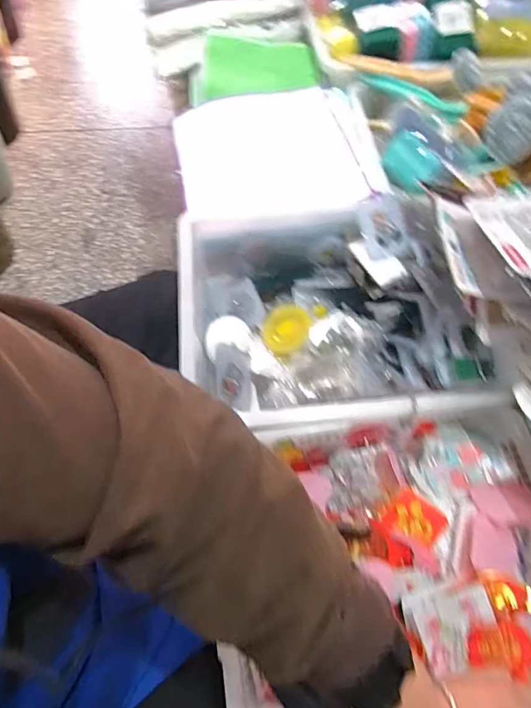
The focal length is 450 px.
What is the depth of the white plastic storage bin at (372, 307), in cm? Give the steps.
Endpoints: (180, 366), (506, 366)
Actual size ≈ 44.7 cm
Apparent size = 506 - 180 = 326 px
Depth = focal length · actual size / apparent size = 450 · 44.7 / 326 = 61.7 cm
